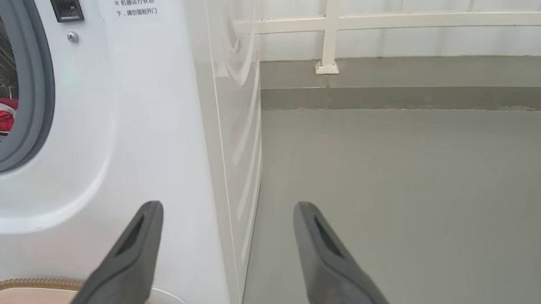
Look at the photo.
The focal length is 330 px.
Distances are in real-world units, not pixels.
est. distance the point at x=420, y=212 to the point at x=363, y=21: 57.5 cm
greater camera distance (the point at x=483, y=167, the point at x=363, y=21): the point at x=363, y=21
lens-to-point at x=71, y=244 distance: 35.9 cm
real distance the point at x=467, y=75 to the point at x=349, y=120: 39.0 cm
